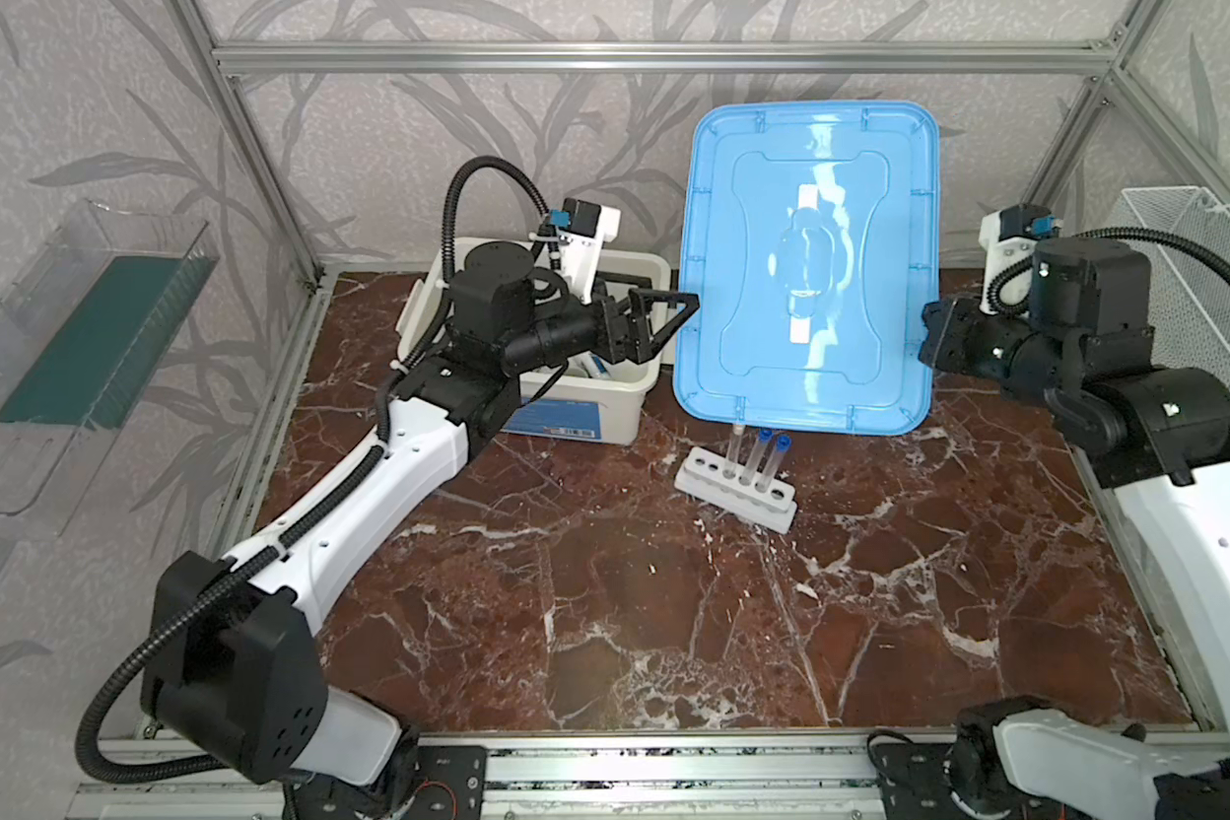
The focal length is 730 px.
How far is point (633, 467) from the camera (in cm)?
100.7
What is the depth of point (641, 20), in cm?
95.8
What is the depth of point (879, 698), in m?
0.818
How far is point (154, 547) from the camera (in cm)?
88.7
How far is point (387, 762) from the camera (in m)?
0.647
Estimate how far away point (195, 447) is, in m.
0.973
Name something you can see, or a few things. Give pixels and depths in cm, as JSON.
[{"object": "white test tube rack", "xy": [768, 501], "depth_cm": 92.4}]
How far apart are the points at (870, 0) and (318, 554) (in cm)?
90.5
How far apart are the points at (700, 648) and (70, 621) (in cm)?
67.5
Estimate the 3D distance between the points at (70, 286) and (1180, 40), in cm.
130.4
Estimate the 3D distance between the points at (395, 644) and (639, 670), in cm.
28.8
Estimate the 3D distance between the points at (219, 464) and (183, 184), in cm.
38.9
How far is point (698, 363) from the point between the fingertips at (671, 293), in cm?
7.9
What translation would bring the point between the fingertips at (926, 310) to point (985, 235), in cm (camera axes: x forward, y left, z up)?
-8.5, -1.4, 6.3
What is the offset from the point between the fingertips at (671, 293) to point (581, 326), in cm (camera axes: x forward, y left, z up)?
-6.6, 8.7, -3.4
